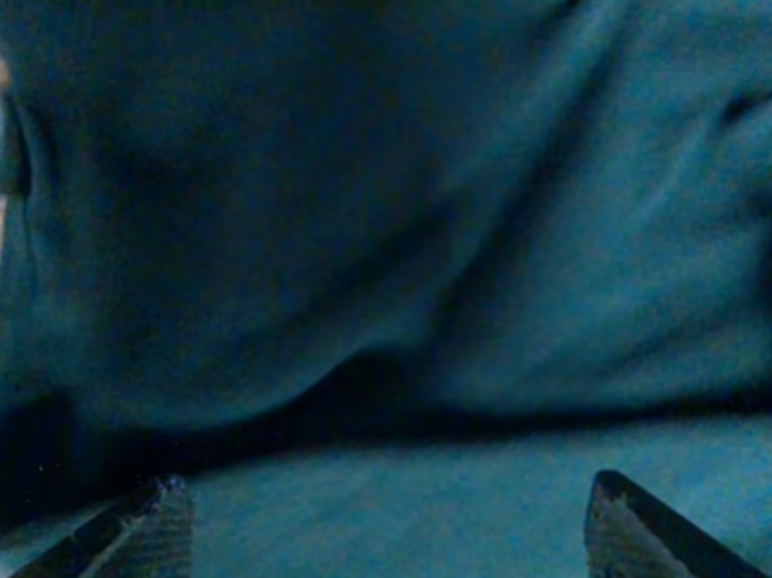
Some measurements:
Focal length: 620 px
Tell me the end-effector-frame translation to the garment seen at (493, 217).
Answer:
2.8cm right, 2.3cm up and 6.7cm forward
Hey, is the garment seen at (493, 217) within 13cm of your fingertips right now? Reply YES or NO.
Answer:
YES
